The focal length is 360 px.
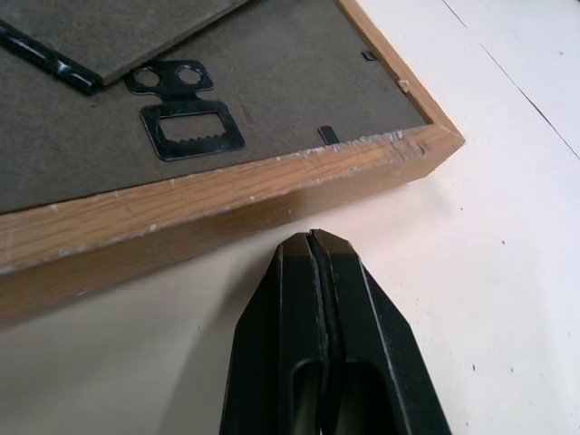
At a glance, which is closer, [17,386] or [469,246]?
[17,386]

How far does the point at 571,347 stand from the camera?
0.12 m

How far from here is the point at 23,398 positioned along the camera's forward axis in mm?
71

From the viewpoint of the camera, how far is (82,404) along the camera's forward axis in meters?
0.07

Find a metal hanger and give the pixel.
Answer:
(187, 123)

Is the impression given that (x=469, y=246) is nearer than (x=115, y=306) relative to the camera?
No

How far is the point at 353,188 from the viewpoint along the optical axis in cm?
10.9

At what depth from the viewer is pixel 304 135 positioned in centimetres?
10.5

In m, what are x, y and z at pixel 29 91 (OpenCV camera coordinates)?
(-0.058, -0.028, 0.080)

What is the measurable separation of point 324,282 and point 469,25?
233 mm

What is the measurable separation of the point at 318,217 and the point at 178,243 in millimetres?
48

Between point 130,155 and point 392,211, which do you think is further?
point 392,211

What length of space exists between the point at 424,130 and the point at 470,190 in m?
0.04

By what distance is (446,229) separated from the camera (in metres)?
0.13

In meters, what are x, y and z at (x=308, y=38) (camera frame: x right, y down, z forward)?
(0.009, -0.066, 0.132)

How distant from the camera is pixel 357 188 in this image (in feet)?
0.36

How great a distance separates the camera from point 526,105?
199 millimetres

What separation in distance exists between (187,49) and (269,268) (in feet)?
0.23
